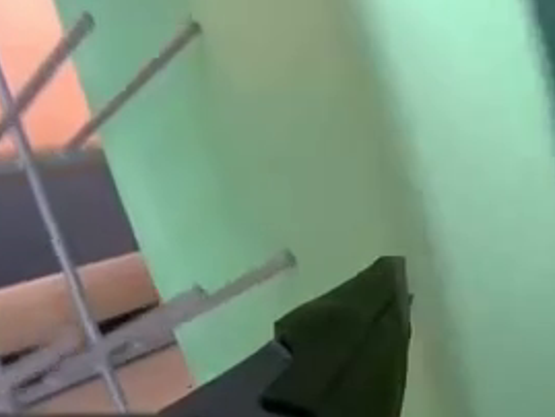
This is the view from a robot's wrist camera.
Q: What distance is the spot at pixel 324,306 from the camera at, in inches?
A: Roughly 3.3 inches from the viewpoint.
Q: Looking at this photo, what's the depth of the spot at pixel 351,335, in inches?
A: It's roughly 3.0 inches from the lens.
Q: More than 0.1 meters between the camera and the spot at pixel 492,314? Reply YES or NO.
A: NO
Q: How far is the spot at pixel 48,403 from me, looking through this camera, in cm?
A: About 28.6 centimeters from the camera.
